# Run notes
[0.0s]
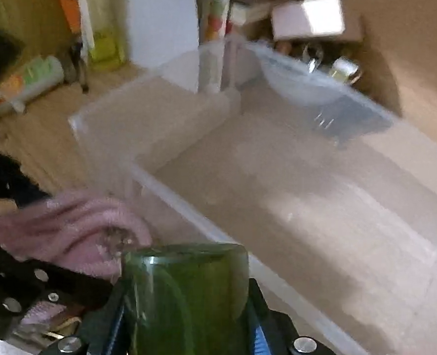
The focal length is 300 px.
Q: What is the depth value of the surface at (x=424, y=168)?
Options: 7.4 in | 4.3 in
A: 7.4 in
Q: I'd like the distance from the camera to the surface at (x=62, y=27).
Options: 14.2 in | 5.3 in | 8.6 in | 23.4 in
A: 14.2 in
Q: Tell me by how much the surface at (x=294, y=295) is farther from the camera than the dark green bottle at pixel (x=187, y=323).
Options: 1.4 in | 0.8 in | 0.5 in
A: 1.4 in
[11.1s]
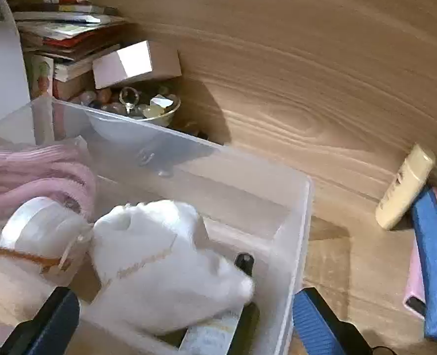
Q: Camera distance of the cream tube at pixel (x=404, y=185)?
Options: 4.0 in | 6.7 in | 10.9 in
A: 10.9 in
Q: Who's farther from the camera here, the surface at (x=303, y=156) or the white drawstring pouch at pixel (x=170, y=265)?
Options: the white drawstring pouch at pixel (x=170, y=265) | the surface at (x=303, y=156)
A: the surface at (x=303, y=156)
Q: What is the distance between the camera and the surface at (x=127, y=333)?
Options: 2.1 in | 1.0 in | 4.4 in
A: 4.4 in
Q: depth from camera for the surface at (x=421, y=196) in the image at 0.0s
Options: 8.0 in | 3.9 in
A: 8.0 in
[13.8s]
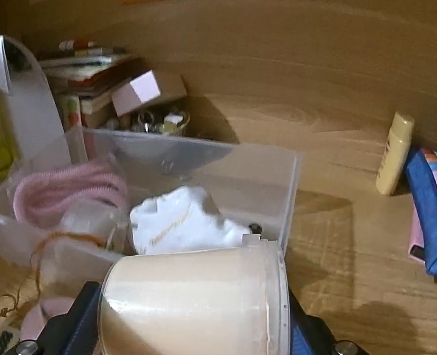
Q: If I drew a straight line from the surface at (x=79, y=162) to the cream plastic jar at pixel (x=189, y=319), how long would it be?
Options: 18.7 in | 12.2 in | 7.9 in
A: 12.2 in
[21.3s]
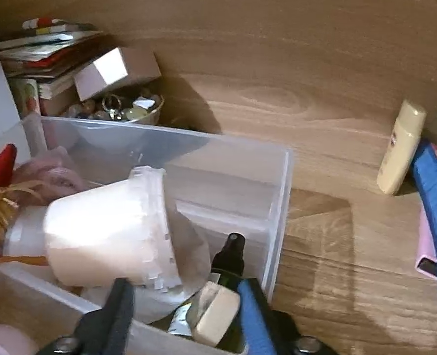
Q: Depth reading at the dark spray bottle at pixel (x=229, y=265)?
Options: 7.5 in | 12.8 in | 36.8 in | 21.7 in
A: 7.5 in
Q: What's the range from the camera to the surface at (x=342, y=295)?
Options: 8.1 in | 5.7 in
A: 8.1 in
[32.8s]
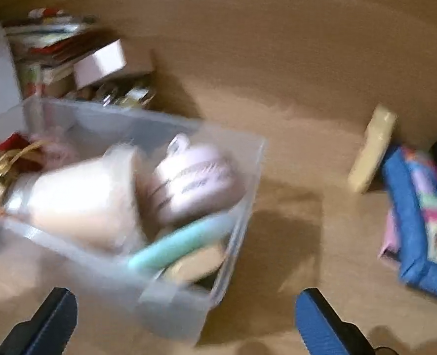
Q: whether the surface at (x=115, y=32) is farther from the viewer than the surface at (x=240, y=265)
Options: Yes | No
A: Yes
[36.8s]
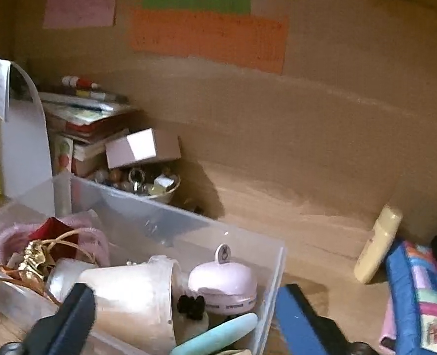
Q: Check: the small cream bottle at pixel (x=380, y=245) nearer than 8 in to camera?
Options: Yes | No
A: No
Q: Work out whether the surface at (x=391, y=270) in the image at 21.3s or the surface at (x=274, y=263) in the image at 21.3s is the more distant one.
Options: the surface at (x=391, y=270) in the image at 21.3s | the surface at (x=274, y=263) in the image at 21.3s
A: the surface at (x=391, y=270) in the image at 21.3s
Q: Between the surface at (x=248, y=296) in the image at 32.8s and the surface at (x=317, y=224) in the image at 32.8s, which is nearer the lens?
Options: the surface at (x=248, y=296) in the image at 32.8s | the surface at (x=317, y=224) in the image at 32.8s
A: the surface at (x=248, y=296) in the image at 32.8s
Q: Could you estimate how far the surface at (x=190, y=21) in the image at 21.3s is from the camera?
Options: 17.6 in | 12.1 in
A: 12.1 in
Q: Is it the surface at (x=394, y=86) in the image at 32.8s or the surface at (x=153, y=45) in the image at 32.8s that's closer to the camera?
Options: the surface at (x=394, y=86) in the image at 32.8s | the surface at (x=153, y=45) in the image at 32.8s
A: the surface at (x=394, y=86) in the image at 32.8s
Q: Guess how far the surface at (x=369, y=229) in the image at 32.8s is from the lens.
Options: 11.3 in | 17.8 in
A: 11.3 in
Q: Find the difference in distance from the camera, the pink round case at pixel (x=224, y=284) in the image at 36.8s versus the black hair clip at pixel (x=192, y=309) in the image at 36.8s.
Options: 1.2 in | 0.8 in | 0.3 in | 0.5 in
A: 1.2 in
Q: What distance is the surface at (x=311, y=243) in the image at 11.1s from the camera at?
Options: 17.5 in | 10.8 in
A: 10.8 in
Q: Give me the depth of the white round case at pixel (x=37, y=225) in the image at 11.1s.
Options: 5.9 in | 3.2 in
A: 5.9 in
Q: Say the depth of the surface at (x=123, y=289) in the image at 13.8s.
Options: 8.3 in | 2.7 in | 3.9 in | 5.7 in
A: 3.9 in
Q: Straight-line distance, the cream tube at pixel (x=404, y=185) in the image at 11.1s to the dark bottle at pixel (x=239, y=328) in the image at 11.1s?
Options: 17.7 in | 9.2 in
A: 9.2 in
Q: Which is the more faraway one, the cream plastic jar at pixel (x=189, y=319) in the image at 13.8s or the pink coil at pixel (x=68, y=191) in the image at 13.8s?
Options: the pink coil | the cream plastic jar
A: the pink coil
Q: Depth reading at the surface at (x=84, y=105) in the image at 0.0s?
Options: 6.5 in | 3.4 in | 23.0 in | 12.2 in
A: 12.2 in
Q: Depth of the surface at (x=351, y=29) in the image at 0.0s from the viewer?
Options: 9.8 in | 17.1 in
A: 9.8 in
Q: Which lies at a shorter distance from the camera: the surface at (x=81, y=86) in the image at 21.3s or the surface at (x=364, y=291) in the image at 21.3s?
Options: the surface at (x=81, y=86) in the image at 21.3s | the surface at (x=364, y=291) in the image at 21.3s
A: the surface at (x=364, y=291) in the image at 21.3s
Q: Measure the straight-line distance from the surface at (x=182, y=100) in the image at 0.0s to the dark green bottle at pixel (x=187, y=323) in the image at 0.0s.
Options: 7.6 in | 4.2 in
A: 7.6 in
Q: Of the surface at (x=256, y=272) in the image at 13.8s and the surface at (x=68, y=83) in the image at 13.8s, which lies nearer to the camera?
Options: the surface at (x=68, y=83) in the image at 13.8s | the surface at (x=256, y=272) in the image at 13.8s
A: the surface at (x=256, y=272) in the image at 13.8s
